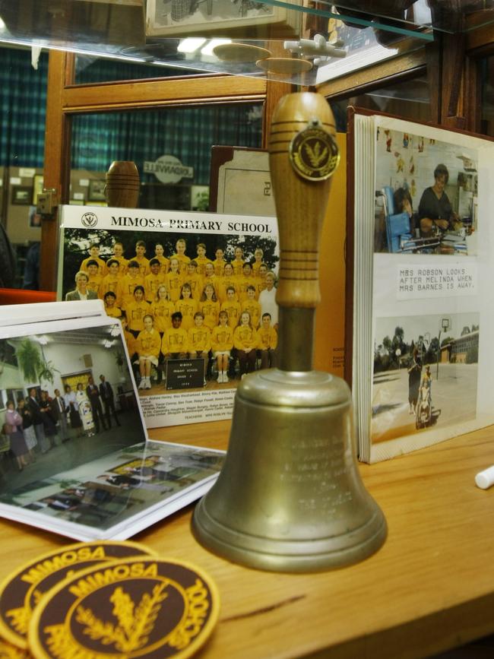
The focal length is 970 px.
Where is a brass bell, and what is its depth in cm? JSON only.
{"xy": [295, 400], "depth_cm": 54.3}
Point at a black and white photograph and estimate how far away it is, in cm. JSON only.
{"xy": [423, 372], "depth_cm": 70.5}
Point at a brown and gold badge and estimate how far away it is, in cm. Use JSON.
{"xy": [314, 153], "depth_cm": 53.0}
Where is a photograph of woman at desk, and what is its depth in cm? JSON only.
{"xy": [422, 198], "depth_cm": 69.2}
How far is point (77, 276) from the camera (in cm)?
71.1
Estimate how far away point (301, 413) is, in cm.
54.2
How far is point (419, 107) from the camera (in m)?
0.872
